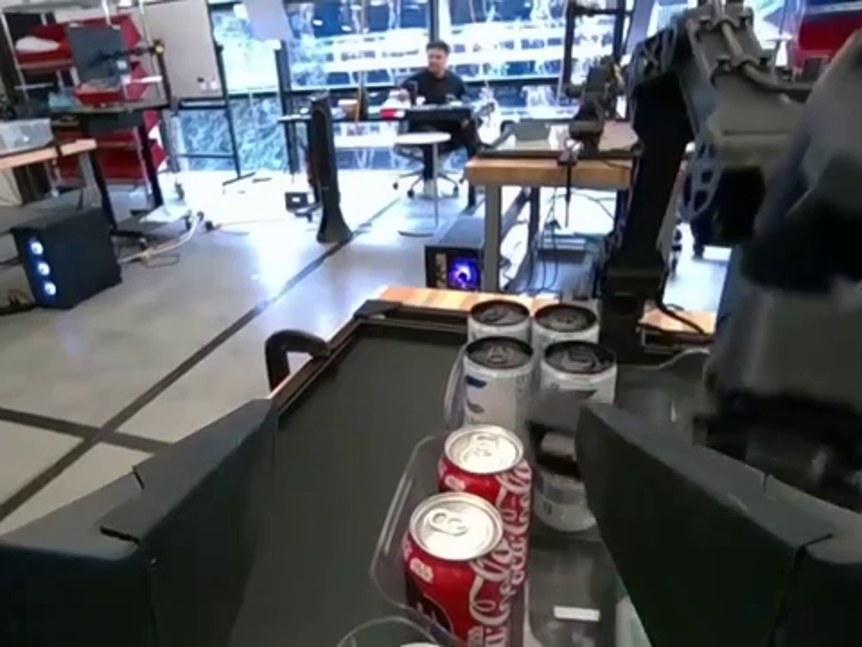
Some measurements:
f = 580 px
Prompt: For my lab report, what is the width of the silver-grey can at pixel 577,362?
Response: 56 millimetres

Prompt: Which lies at the greater depth: the red soda can at pixel 457,554 or the silver-grey can at pixel 577,362?
Response: the silver-grey can

Prompt: The silver-white can at pixel 498,317 — depth?
Response: 533 millimetres

